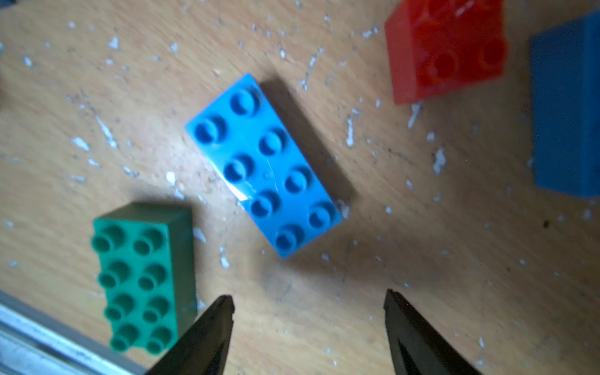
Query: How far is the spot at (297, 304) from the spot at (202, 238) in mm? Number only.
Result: 61
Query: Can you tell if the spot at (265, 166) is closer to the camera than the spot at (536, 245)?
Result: Yes.
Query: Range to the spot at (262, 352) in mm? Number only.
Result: 125
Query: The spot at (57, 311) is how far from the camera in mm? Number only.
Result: 120
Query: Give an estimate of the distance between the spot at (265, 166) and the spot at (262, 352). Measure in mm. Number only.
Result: 109
